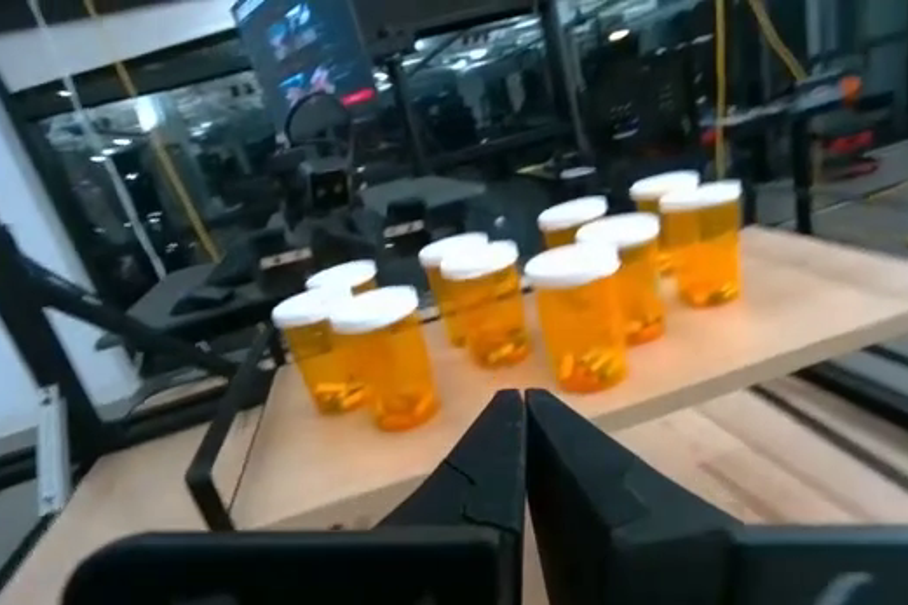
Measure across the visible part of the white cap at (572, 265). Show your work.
Real size ≈ 4.6 cm
Edges: (525, 271), (620, 260)
Size in pixels = √((620 - 525)² + (271 - 260)²) = 96 px
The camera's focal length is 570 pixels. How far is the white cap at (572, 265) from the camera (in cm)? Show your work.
Depth = focal length · real size / size in pixels = 570 · 4.6 / 96 = 27.3 cm
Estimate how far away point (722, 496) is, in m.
0.397
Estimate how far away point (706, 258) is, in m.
0.339
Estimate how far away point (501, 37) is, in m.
3.530
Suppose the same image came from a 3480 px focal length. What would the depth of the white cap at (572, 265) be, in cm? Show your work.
Depth = focal length · real size / size in pixels = 3480 · 4.6 / 96 = 166.7 cm
